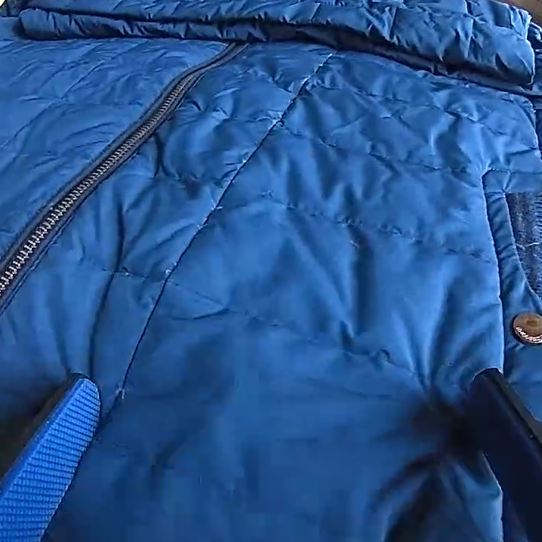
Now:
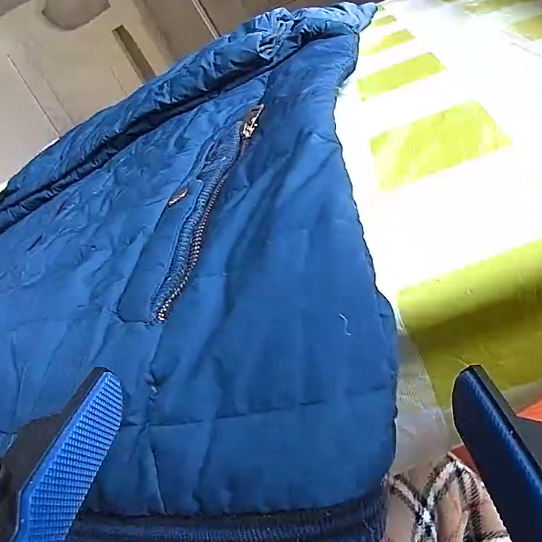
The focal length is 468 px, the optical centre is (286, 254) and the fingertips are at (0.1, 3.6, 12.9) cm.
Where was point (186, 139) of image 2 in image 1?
[461, 152]
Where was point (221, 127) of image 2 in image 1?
[505, 168]
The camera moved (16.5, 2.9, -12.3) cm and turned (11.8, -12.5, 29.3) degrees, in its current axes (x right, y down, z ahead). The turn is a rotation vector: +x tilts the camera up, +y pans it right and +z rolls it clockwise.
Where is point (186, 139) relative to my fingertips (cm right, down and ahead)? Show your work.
Same point in image 1: (461, 152)
Lens distortion: large, but it mostly cancels out here
Without the rotation = (461, 152) rotated by (-11.8, 12.5, -29.3) degrees = (519, 139)
Disparity in x = 519 - 186 = 333 px
Pixels from centre = 519 - 286 = 233 px
Depth = (focal length * move right - pixels from centre * move ahead) / disparity = (468 * 16.5 - 233 * (-12.3)) / 333 = (7722 - (-2865.9)) / 333 = 10587.9 / 333 = 31.8 cm
Right of the camera ≈ -7.1 cm
Down from the camera ≈ -8.1 cm
From the fingertips = (right, down, depth) - fingertips = (-7.1, -8.1, 31.8) - (0.1, 3.6, 12.9) = (-7.2, -11.7, 18.9) cm
Is that point where the fingertips would close? no
